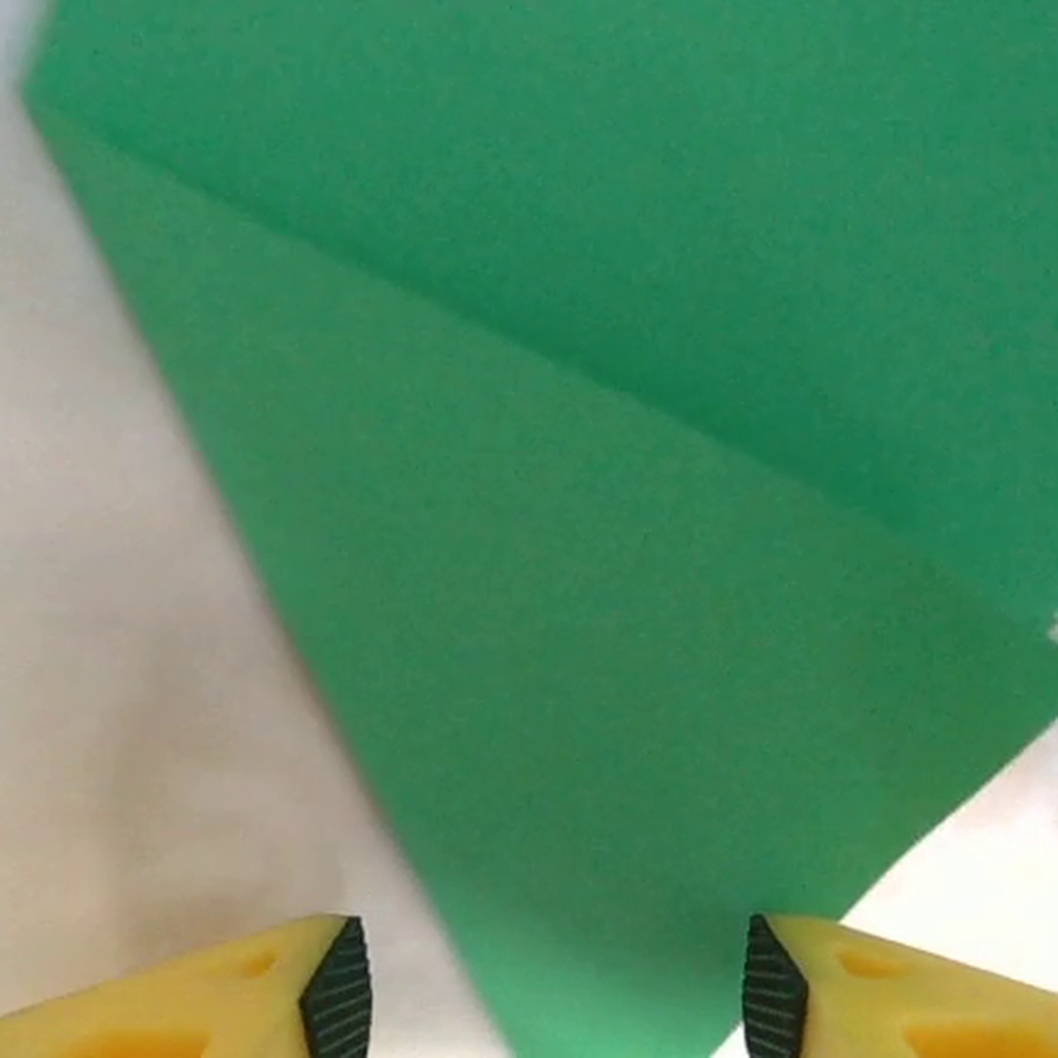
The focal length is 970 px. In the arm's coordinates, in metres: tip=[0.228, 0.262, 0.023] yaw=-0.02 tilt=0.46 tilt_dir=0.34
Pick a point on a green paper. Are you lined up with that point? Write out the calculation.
Green paper: pixel (655, 696)
Going straight down, the gripper lands at: (493, 870)
Offset right in the image ≈ 0.020 m
Offset up in the image ≈ 0.018 m
Image right, in the arm's axes = (cos(yaw), sin(yaw)) = (cos(-0.02), sin(-0.02)) = (1.000, -0.020)
Image up, in the arm's axes = (-sin(yaw), cos(yaw)) = (0.020, 1.000)
Move = offset right × image right + offset up × image up = 0.020 × (1.000, -0.020) + 0.018 × (0.020, 1.000) = (0.020, 0.018) m
Target = tip + move = (0.228, 0.262) + (0.020, 0.018) = (0.248, 0.280) m
Length of the move = √(0.020² + 0.018²) = 0.027 m
Lined up (within 0.02 m)? 0.027 ≥ 0.02, so no
